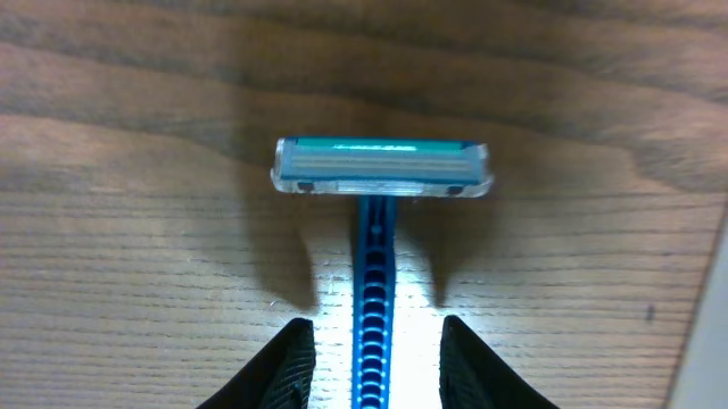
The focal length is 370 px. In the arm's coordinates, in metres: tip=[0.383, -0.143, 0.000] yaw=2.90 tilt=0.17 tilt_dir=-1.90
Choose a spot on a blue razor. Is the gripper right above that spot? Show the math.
Blue razor: pixel (380, 169)
Going straight down, the gripper lands at: (363, 328)
Gap right in the image ≈ 0.003 m
Gap up in the image ≈ 0.045 m
Image right, in the arm's axes = (cos(yaw), sin(yaw)) = (cos(2.90), sin(2.90)) = (-0.971, 0.239)
Image up, in the arm's axes = (-sin(yaw), cos(yaw)) = (-0.239, -0.971)
Move = gap right · image right + gap up · image up = 0.003 · (-0.971, 0.239) + 0.045 · (-0.239, -0.971) = (-0.014, -0.043) m
Target = tip + move = (0.383, -0.143) + (-0.014, -0.043) = (0.369, -0.186) m
Length of the move = √((-0.014)² + (-0.043)²) = 0.045 m
Lined up (within 0.02 m)? 0.045 ≥ 0.02, so no
